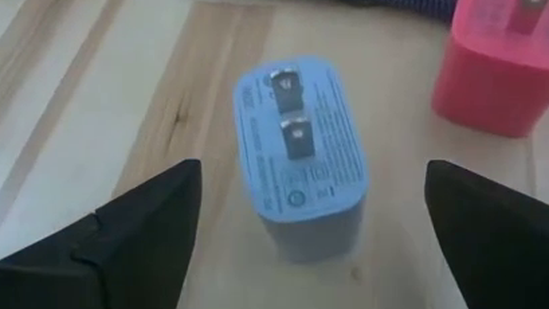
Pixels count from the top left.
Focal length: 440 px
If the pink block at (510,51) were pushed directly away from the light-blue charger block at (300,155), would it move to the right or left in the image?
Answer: Right
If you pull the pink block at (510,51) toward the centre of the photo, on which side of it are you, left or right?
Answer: Left
